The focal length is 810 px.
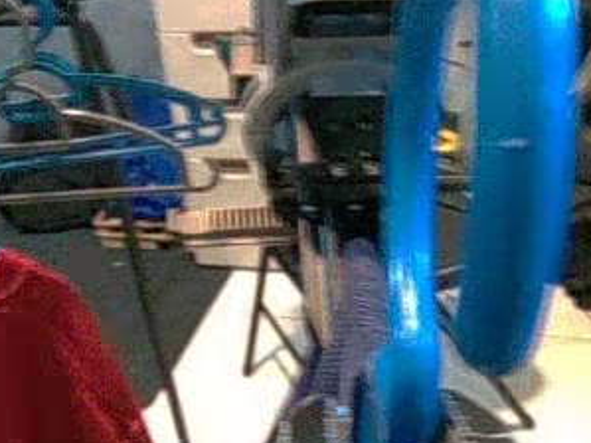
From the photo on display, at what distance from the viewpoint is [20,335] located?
523 millimetres

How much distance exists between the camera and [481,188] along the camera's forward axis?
70 mm

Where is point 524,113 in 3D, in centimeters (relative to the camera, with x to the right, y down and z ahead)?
(1.9, -0.9, 6.8)

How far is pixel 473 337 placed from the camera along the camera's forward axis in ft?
0.238

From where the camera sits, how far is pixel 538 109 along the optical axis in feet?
0.223

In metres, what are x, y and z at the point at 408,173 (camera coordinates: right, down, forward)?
(0.015, -0.006, 0.107)

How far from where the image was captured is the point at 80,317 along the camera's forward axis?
543mm

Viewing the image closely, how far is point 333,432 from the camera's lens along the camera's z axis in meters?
0.085

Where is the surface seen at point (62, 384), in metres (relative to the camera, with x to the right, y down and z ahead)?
(-0.159, 0.112, 0.543)

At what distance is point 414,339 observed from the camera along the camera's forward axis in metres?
0.089

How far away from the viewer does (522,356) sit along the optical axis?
7.3cm

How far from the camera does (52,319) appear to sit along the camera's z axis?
1.731 feet
